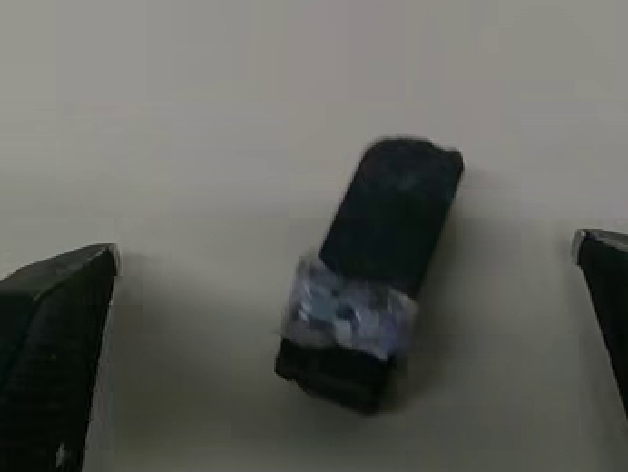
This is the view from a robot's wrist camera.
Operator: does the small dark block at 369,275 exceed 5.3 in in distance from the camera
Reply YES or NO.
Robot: NO
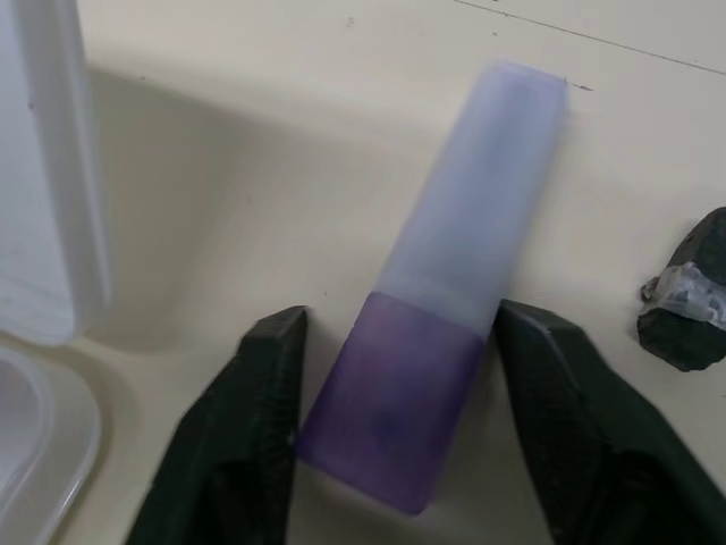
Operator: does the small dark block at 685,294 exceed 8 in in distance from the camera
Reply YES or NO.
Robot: NO
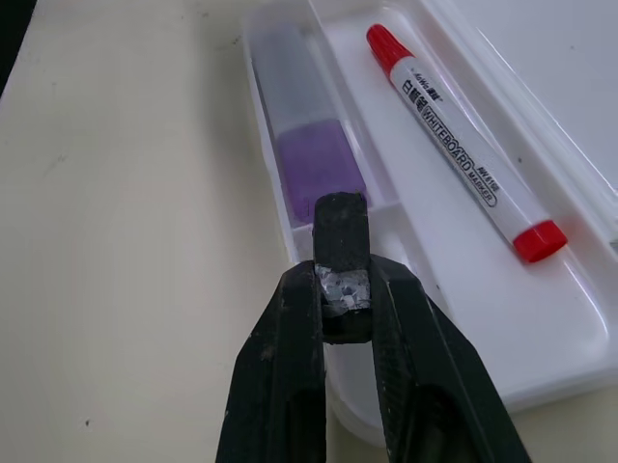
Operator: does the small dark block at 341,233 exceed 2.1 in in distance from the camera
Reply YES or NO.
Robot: YES
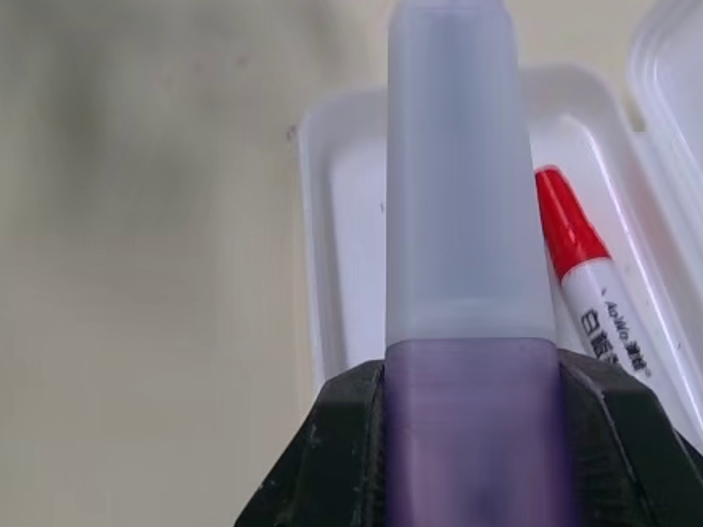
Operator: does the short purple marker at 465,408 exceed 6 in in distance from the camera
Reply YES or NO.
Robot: NO
